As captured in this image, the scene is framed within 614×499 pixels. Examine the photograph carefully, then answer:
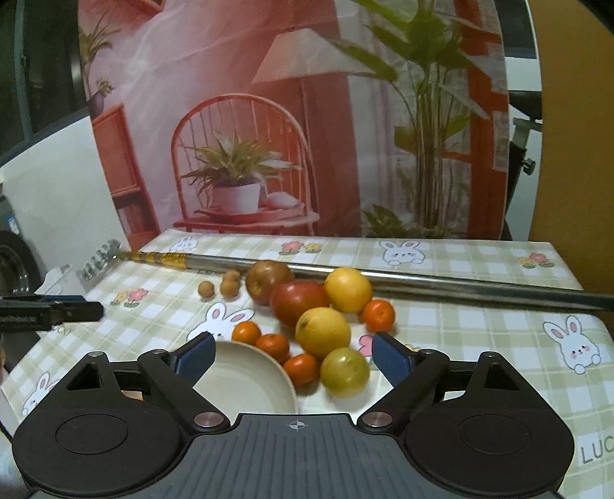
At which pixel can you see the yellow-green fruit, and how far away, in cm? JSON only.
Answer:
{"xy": [344, 370], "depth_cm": 24.2}

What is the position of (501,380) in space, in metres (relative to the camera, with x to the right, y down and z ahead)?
(0.064, 0.035, 0.067)

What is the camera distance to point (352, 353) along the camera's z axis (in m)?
0.25

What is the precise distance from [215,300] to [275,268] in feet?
0.39

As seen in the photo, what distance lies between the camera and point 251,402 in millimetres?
263

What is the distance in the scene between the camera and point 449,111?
1.672 ft

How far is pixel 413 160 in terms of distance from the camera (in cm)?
59.9

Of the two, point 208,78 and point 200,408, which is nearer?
point 200,408

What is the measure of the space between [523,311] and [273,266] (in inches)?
13.66

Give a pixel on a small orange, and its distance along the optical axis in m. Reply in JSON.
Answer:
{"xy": [301, 369], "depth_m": 0.262}

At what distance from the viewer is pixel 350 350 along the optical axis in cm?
25.8

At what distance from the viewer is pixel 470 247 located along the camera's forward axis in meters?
0.45

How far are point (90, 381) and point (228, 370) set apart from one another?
23.7 centimetres

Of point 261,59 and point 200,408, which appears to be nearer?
point 200,408

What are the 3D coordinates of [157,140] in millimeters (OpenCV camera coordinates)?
(-406, -377, 715)

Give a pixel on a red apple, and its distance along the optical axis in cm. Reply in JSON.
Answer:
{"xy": [299, 302], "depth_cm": 31.9}

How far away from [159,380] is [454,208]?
724 millimetres

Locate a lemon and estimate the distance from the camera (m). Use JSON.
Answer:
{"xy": [322, 332], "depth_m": 0.276}

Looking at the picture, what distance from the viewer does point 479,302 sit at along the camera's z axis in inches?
12.87

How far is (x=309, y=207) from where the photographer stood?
29.11 inches

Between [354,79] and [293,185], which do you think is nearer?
[354,79]

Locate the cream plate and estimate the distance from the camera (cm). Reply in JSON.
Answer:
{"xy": [246, 378], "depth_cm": 28.4}

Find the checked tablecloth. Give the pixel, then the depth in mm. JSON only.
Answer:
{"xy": [480, 334], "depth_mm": 284}
